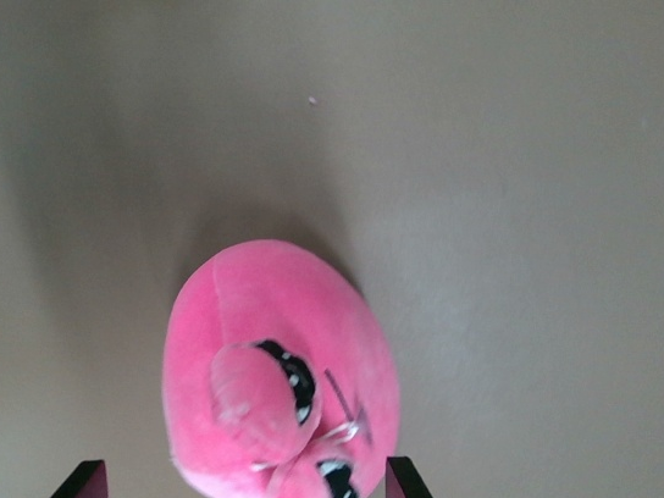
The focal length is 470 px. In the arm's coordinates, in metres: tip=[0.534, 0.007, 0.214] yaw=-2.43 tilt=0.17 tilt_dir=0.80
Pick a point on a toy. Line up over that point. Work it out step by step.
Toy: at (282, 396)
Going straight down, the gripper lands at: (259, 440)
Error right in the image ≈ 0.008 m
Error up in the image ≈ 0.013 m
Image right, in the arm's axes = (cos(yaw), sin(yaw)) = (cos(-2.43), sin(-2.43)) = (-0.757, -0.653)
Image up, in the arm's axes = (-sin(yaw), cos(yaw)) = (0.653, -0.757)
Move = error right * image right + error up * image up = 0.008 * (-0.757, -0.653) + 0.013 * (0.653, -0.757) = (0.002, -0.015) m
New position = tip + move = (0.534, 0.007) + (0.002, -0.015) = (0.536, -0.008) m
Distance to move = sqrt(0.002^2 + (-0.015)^2) = 0.015 m
Lined up before moving (within 0.02 m)? 0.015 < 0.02, so yes
